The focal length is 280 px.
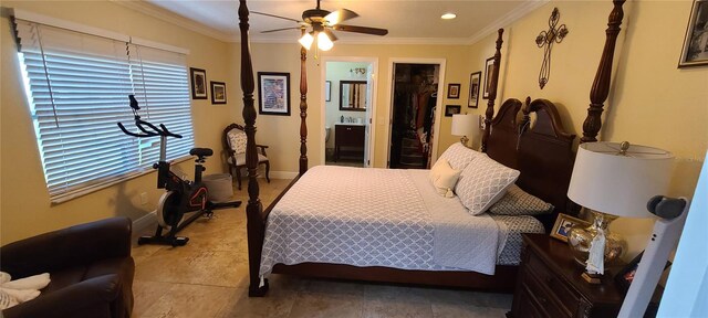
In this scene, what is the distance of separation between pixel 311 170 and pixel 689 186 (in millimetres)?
2745

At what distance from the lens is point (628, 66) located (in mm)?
1518

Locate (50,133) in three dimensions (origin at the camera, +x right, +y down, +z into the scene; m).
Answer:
(-2.29, -0.20, 2.13)

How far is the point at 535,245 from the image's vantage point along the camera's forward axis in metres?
1.59

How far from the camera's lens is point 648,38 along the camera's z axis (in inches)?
55.7

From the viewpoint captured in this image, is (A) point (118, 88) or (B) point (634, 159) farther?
(A) point (118, 88)

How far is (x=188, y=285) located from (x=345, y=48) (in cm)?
372

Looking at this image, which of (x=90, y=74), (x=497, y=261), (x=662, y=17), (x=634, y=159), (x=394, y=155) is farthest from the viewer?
(x=394, y=155)

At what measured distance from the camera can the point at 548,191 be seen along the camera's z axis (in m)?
2.04

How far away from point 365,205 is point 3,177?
8.00ft

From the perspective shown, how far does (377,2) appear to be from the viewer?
268cm

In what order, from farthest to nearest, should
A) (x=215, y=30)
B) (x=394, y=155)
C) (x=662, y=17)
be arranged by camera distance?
(x=394, y=155) → (x=215, y=30) → (x=662, y=17)

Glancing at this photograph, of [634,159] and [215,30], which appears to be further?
[215,30]

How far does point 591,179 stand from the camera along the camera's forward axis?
3.81 feet

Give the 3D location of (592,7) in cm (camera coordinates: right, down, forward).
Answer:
(154, -98, 183)

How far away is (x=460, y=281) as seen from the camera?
1985mm

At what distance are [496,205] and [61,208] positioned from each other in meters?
3.37

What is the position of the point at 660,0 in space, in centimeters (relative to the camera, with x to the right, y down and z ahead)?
(148, -77, 136)

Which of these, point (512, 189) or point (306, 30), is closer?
point (512, 189)

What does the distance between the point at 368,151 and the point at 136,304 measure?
11.7ft

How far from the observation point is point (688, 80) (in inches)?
48.2

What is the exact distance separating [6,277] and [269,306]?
1361 mm

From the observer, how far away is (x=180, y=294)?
205 centimetres
